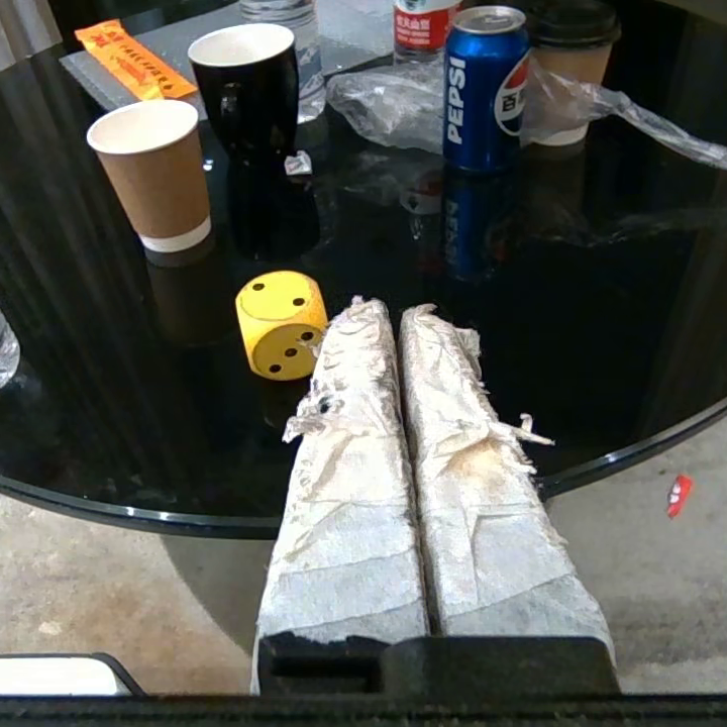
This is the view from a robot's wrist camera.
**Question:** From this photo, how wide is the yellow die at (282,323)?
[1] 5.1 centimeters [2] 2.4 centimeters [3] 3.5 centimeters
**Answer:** 1

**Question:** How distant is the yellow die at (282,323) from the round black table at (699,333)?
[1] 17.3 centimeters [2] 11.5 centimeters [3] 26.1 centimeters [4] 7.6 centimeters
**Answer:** 3

